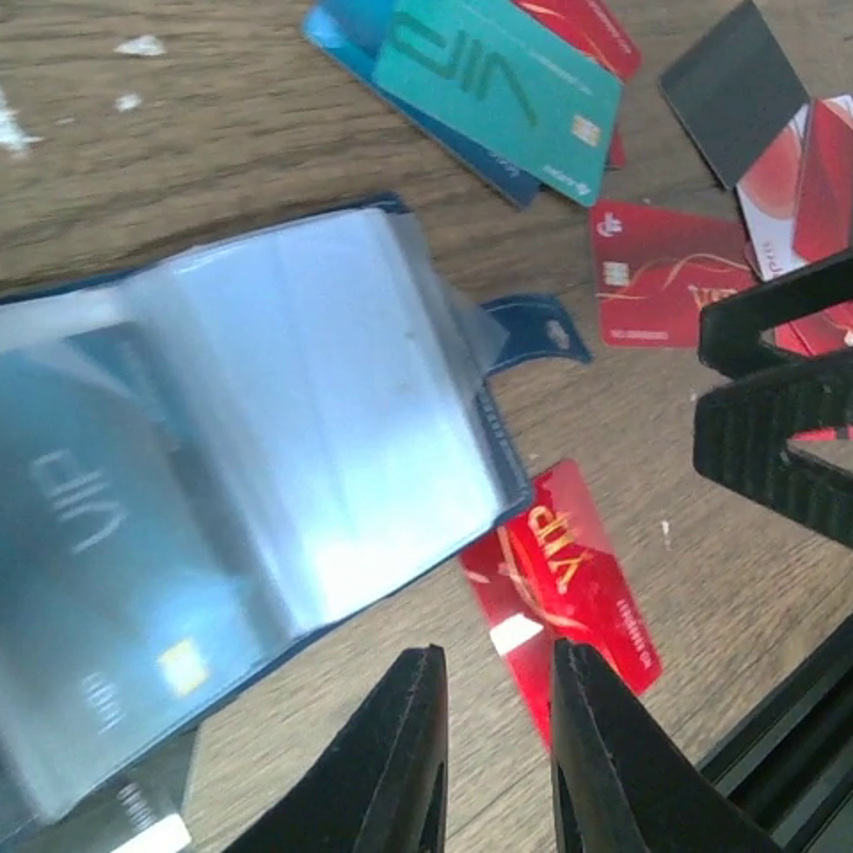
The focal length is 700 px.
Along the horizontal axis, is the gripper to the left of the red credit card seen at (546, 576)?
yes

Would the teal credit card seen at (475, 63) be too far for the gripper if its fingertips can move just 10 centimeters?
yes

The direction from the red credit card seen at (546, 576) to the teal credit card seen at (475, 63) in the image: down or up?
up

